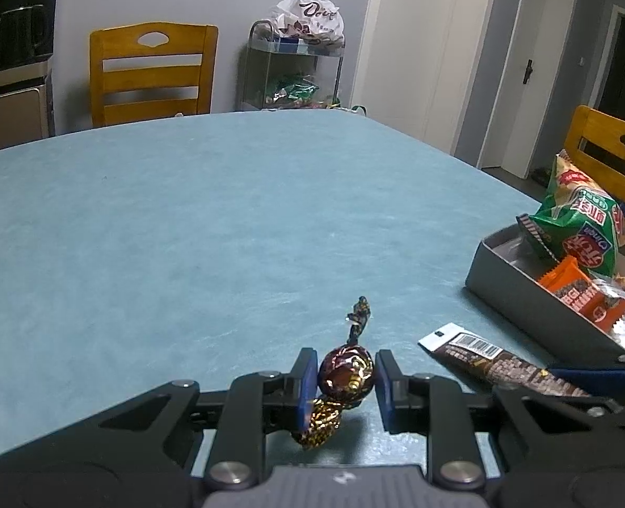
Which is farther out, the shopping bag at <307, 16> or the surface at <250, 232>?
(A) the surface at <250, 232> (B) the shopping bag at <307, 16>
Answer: (B)
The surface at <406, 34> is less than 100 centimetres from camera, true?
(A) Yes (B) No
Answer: (B)
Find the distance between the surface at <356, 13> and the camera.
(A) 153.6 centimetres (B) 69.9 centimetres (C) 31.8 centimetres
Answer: (A)
